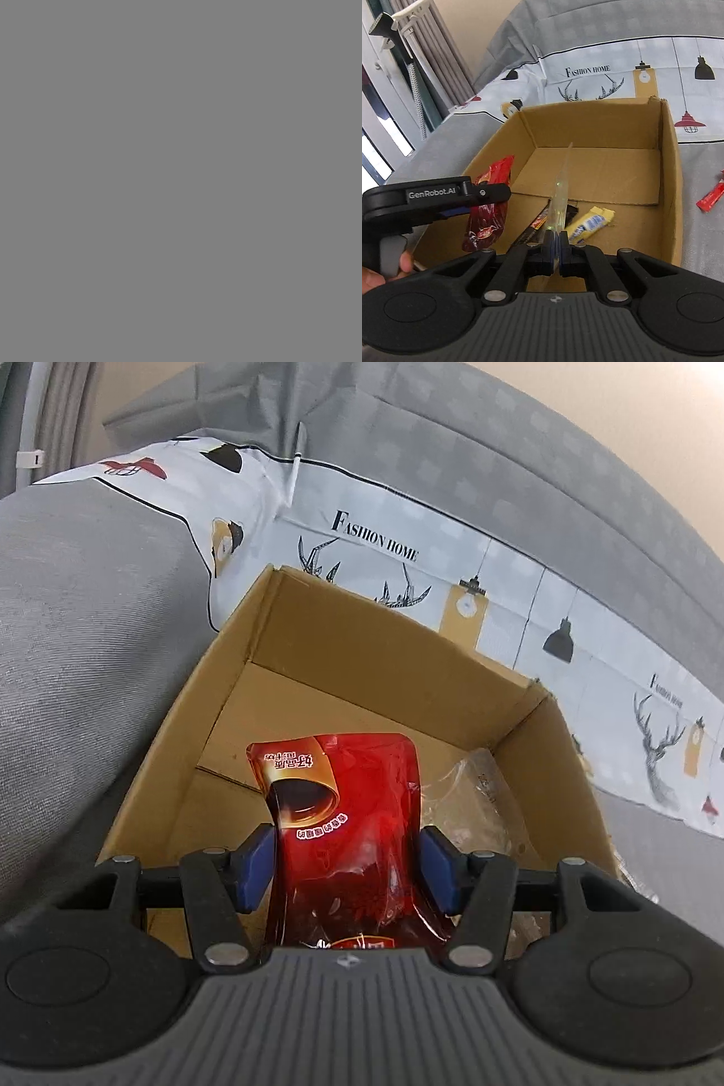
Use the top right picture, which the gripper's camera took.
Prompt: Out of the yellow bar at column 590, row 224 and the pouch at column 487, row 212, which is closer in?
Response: the pouch

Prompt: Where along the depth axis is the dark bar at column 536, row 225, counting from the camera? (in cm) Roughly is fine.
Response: 31 centimeters

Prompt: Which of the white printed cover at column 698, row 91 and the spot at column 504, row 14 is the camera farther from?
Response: the spot at column 504, row 14

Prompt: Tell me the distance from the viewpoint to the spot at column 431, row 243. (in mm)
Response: 238 millimeters

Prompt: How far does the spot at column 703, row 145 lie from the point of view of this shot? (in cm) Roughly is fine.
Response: 31 centimeters

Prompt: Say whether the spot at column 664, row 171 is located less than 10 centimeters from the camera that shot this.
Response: no

